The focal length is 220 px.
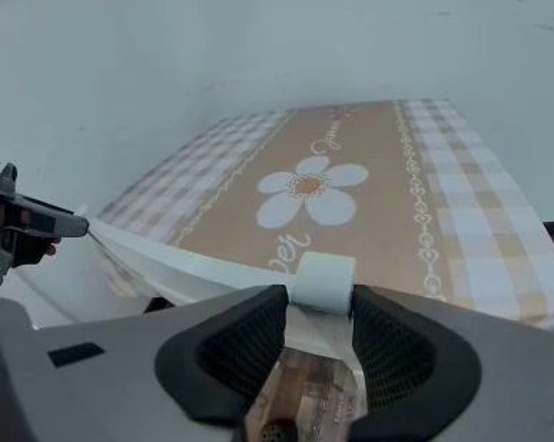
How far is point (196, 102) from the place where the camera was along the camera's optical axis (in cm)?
84.3

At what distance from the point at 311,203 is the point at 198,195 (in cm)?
21.4

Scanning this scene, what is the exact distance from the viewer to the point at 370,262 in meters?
0.196

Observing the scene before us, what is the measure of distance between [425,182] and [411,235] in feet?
0.319

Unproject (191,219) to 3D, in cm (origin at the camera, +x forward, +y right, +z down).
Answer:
(33.6, -13.3, 0.0)

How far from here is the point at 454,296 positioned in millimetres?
142

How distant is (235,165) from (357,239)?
30.6cm

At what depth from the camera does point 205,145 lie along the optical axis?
59.2 cm

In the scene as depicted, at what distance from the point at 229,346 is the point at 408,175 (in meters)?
0.292

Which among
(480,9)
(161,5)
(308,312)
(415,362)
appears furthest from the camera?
(161,5)

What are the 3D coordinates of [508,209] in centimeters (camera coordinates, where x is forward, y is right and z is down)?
(16.2, 26.0, 0.1)

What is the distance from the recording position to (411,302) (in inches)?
3.26

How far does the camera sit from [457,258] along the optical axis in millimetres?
161

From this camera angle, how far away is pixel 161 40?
693 mm

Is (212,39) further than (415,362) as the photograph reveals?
Yes

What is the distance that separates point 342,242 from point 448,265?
0.351 ft

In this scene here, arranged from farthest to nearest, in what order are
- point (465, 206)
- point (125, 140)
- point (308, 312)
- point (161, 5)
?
point (125, 140), point (161, 5), point (465, 206), point (308, 312)

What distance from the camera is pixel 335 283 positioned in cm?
11.0

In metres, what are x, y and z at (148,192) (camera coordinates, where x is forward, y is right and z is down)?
(0.461, -0.288, -0.054)

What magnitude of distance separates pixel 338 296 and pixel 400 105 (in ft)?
1.868

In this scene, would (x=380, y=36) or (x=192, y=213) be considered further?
(x=380, y=36)

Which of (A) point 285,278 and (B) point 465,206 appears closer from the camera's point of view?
(A) point 285,278

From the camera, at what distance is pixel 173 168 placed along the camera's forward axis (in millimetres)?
523
